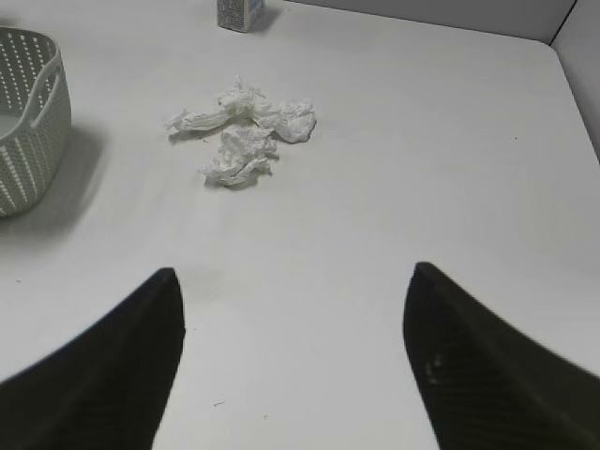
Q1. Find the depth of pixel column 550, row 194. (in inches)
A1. 17

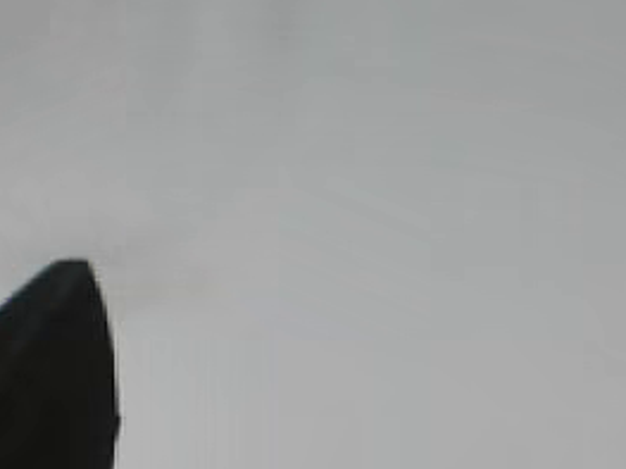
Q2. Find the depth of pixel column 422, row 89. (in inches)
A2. 15

